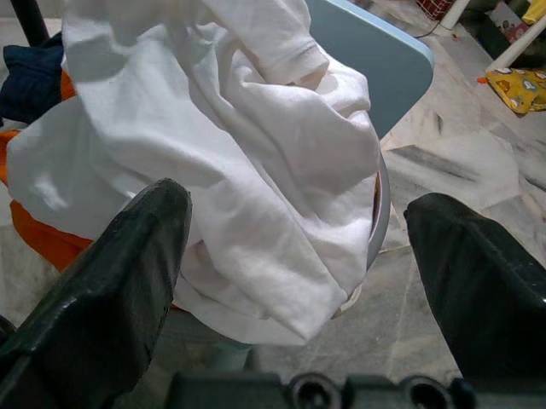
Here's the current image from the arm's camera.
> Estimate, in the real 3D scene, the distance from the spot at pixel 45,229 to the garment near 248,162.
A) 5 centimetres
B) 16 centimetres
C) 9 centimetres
B
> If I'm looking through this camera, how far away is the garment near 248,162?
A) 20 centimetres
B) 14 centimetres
A
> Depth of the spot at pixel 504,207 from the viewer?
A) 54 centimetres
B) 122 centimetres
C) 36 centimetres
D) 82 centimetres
B
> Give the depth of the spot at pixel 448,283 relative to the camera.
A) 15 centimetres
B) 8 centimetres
B
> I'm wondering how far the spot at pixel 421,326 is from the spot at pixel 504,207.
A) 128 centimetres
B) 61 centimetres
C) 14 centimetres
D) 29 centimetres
B
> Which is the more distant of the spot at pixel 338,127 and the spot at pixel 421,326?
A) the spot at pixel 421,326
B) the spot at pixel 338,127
A
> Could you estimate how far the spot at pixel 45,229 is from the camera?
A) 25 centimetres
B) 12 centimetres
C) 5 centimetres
A
